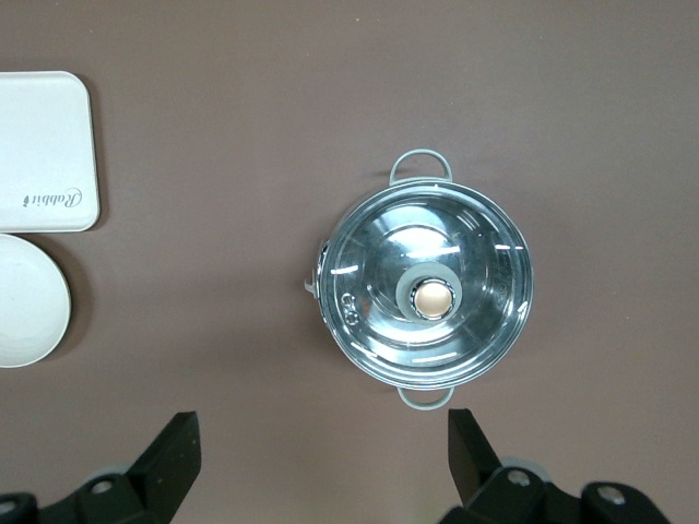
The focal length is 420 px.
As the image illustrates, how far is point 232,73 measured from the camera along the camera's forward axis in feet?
1.899

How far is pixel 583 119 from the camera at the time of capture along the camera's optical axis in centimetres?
57.1

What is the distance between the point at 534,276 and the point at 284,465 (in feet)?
1.549

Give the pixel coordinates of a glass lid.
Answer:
(431, 294)

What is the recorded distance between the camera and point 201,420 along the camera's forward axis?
64.8 cm

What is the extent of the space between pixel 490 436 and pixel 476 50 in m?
0.553

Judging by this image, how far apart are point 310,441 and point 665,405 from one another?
1.742ft

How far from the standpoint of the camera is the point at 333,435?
64.3 cm

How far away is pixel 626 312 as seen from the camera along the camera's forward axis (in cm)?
60.3

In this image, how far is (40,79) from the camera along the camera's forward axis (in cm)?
58.4

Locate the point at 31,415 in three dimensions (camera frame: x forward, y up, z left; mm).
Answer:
(657, -238, 504)

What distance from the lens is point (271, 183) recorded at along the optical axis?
1.960 ft

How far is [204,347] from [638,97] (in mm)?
704

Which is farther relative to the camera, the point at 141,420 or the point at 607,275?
the point at 141,420

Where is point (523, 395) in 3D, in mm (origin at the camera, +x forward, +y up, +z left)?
(624, -196, -254)

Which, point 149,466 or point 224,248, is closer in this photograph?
point 149,466

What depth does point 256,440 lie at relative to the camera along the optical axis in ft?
2.130

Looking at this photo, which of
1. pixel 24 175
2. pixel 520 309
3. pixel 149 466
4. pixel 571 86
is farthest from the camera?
pixel 24 175

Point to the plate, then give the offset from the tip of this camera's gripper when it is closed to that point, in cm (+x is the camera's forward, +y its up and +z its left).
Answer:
(27,300), offset (46.6, 0.4, 47.8)
